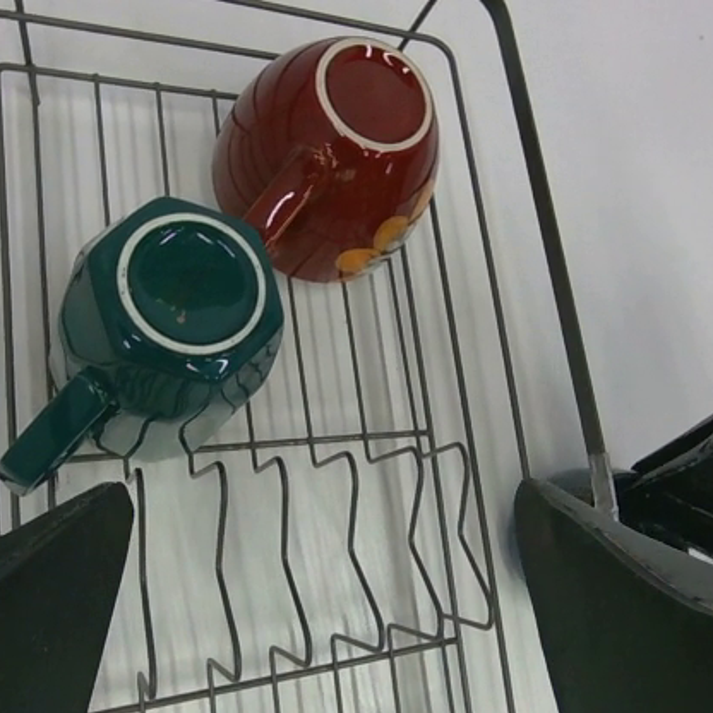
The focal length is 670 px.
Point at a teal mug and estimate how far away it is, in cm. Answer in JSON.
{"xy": [172, 316], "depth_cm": 20.6}
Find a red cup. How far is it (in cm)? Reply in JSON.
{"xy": [324, 163], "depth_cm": 28.3}
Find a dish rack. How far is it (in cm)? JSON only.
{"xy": [304, 664], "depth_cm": 32.8}
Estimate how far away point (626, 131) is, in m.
0.504
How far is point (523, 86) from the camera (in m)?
0.319
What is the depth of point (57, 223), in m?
0.332
